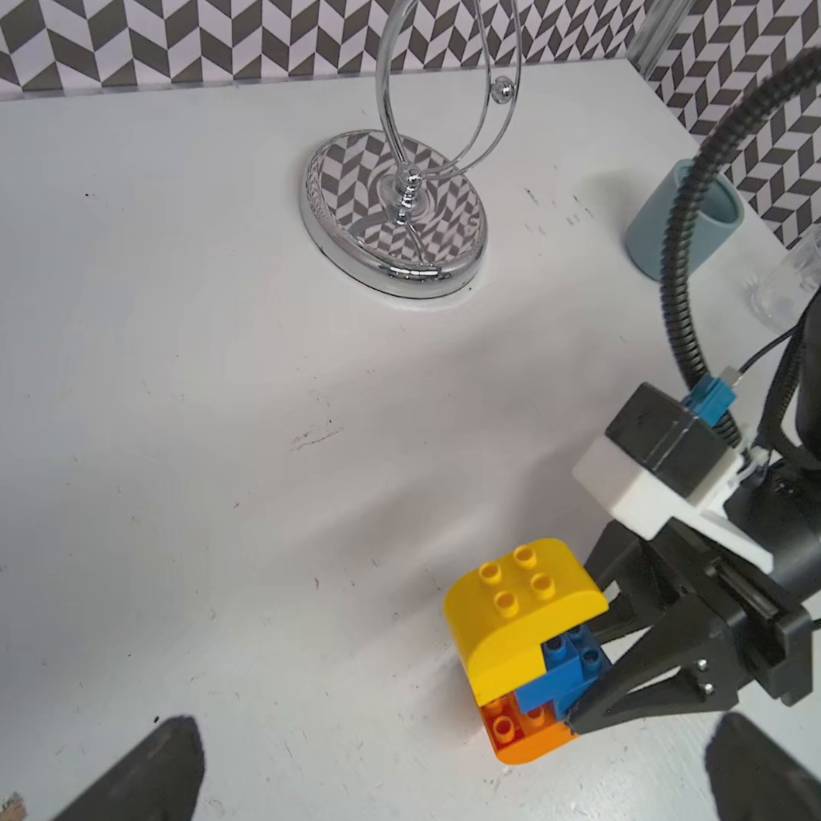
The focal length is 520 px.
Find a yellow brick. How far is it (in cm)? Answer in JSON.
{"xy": [530, 596], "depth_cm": 21.1}
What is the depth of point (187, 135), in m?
0.391
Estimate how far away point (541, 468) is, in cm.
35.7
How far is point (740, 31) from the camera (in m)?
0.613
